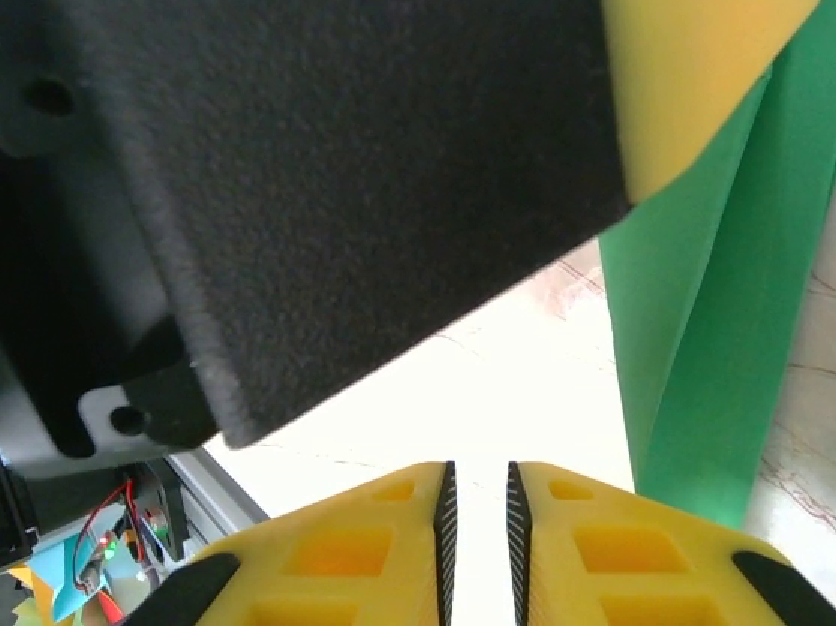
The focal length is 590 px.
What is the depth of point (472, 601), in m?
0.167
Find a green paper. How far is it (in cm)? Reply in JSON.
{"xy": [713, 420], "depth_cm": 9.9}
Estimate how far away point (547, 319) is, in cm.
12.3
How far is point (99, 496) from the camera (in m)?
0.403
